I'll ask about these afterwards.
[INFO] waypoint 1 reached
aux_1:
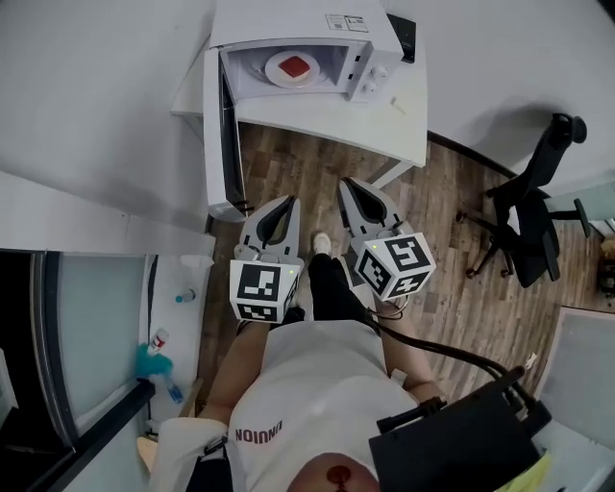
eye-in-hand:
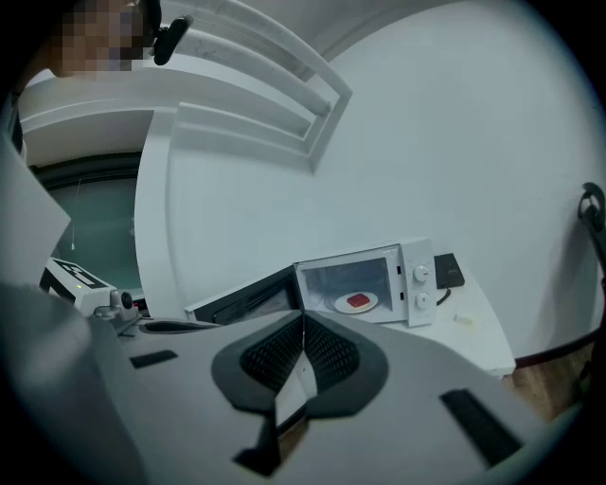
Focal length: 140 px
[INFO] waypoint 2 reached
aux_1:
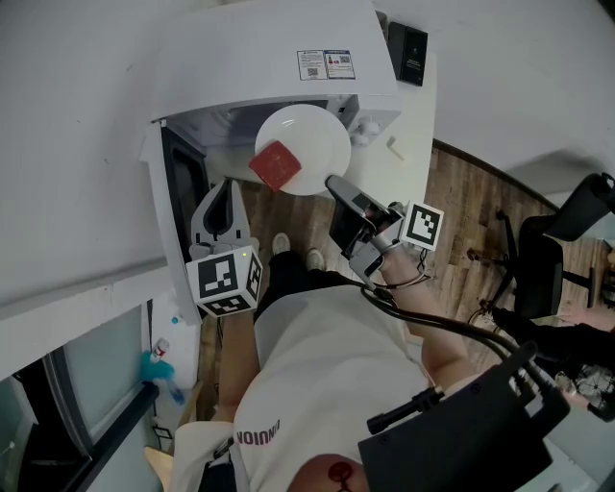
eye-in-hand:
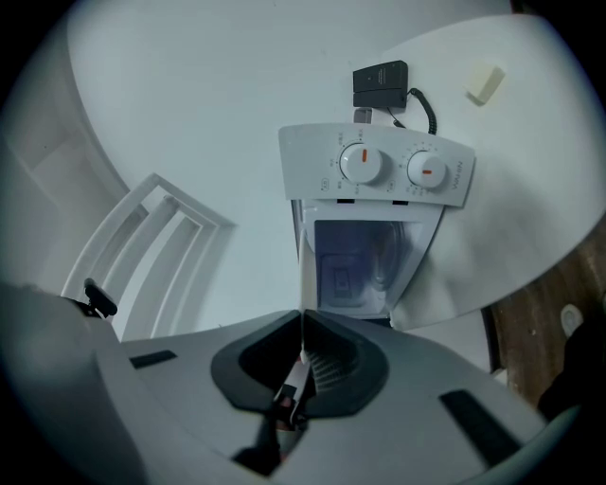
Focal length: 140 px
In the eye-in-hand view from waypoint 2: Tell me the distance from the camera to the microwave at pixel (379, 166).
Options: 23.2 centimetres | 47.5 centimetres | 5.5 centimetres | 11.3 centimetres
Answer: 11.3 centimetres
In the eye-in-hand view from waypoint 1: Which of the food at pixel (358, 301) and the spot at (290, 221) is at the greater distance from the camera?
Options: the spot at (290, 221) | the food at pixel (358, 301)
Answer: the spot at (290, 221)
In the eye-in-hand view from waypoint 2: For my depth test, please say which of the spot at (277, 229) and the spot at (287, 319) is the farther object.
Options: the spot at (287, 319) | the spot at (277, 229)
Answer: the spot at (277, 229)
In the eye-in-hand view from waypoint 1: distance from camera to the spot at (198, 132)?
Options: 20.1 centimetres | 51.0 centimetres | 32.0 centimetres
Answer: 51.0 centimetres
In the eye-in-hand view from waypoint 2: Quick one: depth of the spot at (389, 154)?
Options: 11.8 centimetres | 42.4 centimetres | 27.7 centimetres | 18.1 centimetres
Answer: 11.8 centimetres
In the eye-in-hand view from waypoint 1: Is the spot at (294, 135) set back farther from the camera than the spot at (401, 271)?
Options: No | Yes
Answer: Yes
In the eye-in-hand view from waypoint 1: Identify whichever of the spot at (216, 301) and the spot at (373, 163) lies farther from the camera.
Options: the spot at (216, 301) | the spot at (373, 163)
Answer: the spot at (373, 163)
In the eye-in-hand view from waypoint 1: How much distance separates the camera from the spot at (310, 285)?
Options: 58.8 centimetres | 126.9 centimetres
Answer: 58.8 centimetres
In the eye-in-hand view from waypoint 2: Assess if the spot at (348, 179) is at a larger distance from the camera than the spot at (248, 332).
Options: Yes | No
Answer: Yes
